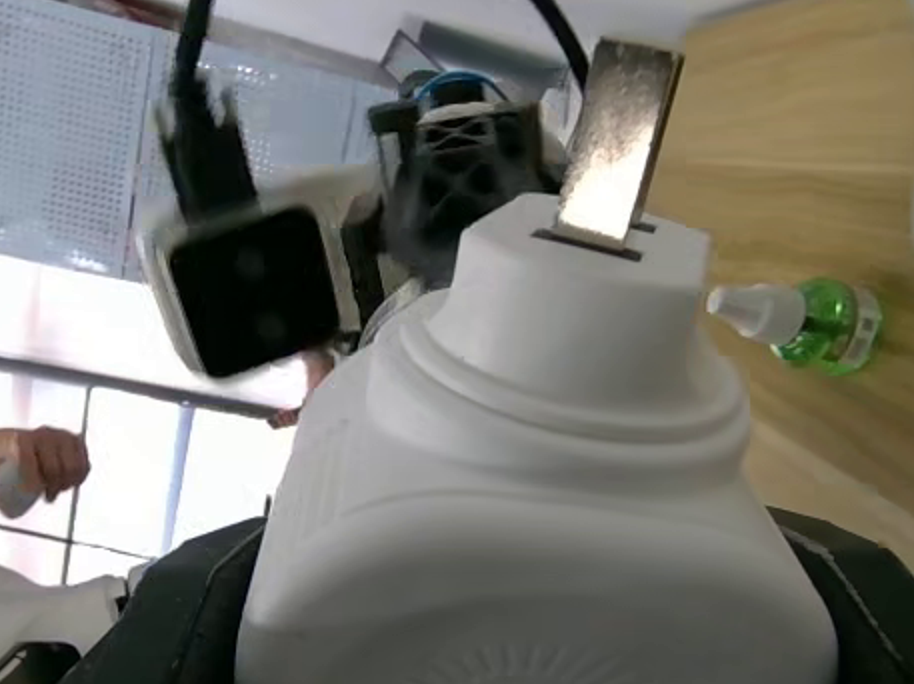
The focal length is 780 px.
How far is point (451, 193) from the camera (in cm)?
18.5
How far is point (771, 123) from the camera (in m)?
0.494
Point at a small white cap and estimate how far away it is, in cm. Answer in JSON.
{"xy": [771, 313], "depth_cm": 37.4}
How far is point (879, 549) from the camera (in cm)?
8.0
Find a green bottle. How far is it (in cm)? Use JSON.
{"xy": [823, 323], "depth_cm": 37.6}
